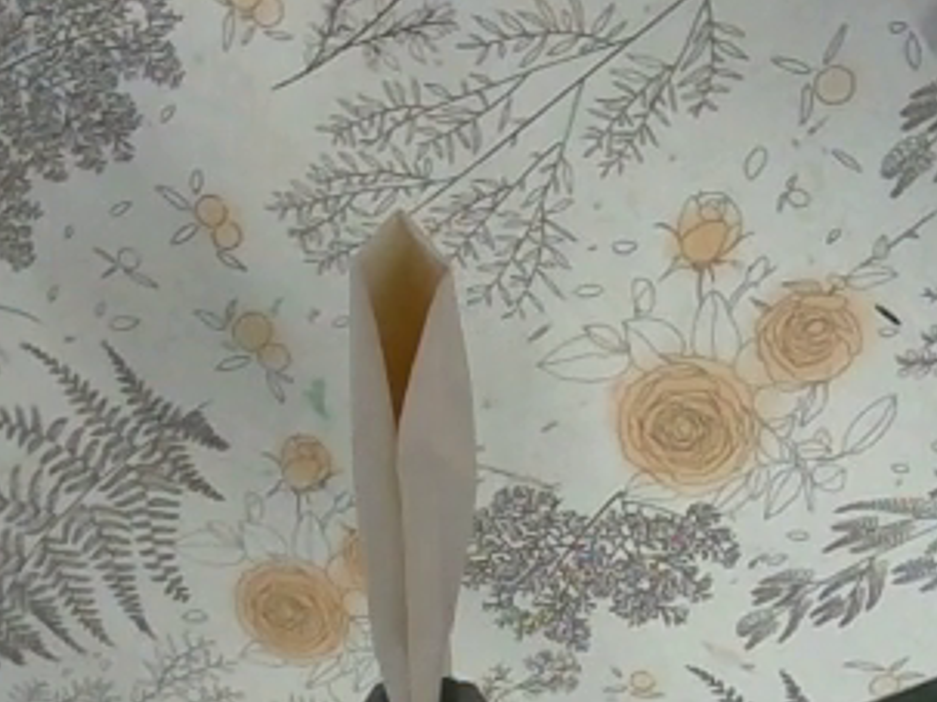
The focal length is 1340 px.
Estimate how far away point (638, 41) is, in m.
0.327
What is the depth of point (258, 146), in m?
0.364
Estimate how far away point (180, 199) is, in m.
0.378
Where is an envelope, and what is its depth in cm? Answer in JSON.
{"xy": [409, 357], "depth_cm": 14.1}
